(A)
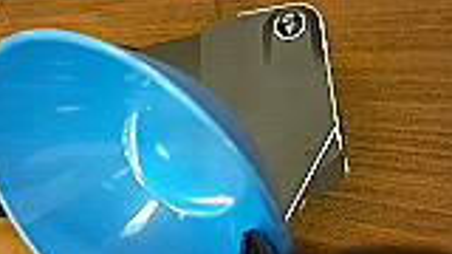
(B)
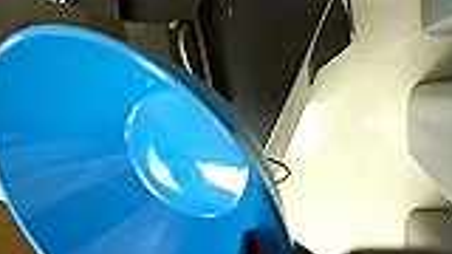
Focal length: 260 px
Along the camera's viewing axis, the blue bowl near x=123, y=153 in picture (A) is 18.3 cm out.
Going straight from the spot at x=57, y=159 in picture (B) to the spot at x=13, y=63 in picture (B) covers 6.7 cm.
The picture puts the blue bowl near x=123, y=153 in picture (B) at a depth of 19.2 cm.
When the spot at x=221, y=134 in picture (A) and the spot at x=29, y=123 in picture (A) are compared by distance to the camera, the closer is the spot at x=221, y=134 in picture (A).
